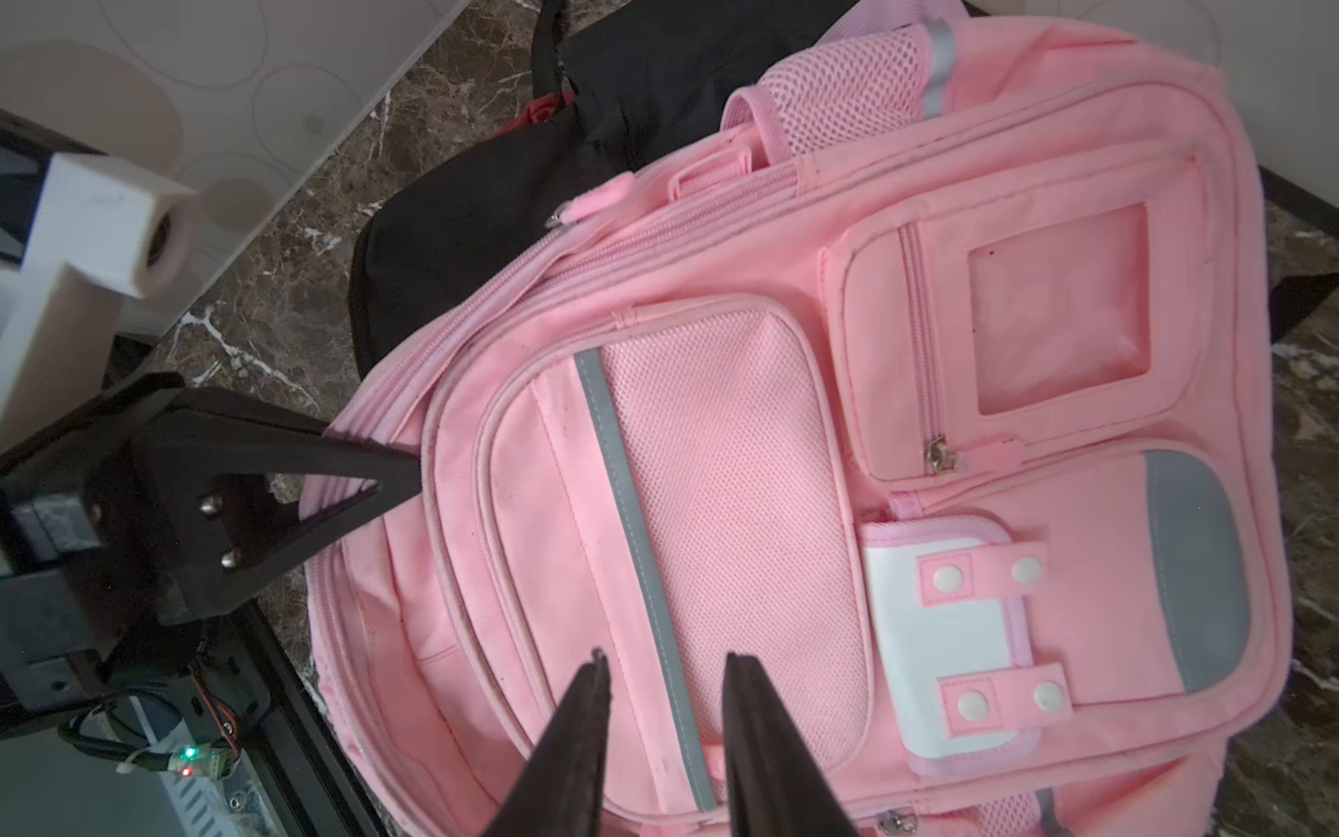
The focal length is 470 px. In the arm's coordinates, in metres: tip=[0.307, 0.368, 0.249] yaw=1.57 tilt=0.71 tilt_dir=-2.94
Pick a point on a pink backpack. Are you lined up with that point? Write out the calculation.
Pink backpack: pixel (848, 413)
Where the gripper would land if it went straight down: (712, 604)
Gap right in the picture ≈ 0.059 m
Gap up in the picture ≈ 0.074 m
Picture right, in the arm's axes = (cos(yaw), sin(yaw)) = (cos(1.57), sin(1.57)) = (0.001, 1.000)
Picture up, in the arm's axes = (-sin(yaw), cos(yaw)) = (-1.000, 0.001)
Move = gap right × picture right + gap up × picture up = 0.059 × (0.001, 1.000) + 0.074 × (-1.000, 0.001) = (-0.074, 0.059) m
New position = tip + move = (0.307, 0.368) + (-0.074, 0.059) = (0.233, 0.427) m
Length of the move = √((-0.074)² + 0.059²) = 0.095 m
Lined up (within 0.02 m)? 0.095 ≥ 0.02, so no
